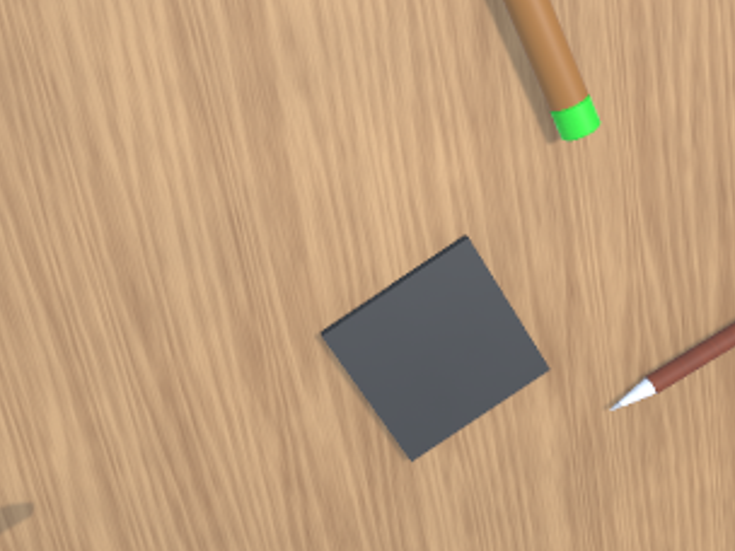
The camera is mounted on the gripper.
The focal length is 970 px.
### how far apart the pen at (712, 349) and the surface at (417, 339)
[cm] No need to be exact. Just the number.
14

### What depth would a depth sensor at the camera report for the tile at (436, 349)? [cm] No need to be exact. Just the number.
42

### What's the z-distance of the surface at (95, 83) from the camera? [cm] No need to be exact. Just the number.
36

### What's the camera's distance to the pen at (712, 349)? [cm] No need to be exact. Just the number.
44

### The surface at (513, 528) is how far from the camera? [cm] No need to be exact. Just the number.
46

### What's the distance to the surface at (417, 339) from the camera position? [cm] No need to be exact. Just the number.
41

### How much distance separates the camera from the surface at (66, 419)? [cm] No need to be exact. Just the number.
40

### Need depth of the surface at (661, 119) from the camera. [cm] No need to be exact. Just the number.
41

